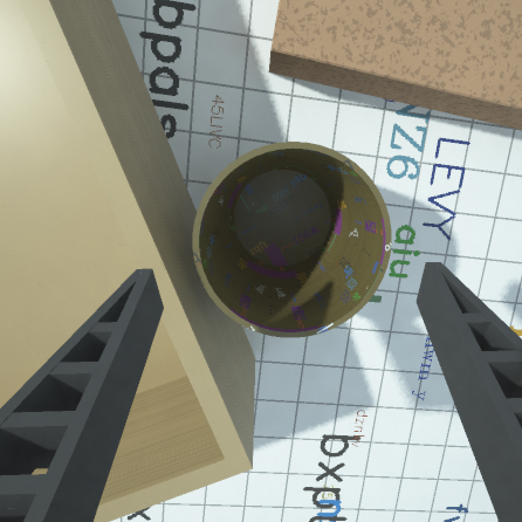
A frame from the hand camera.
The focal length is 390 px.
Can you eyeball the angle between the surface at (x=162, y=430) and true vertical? 0°
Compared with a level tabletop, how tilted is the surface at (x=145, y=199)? 90°
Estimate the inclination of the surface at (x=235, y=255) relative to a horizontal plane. 79°
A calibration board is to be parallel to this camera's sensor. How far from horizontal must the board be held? 14°
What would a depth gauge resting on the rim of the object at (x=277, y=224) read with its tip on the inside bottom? 81 mm
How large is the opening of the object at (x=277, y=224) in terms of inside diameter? 77 mm
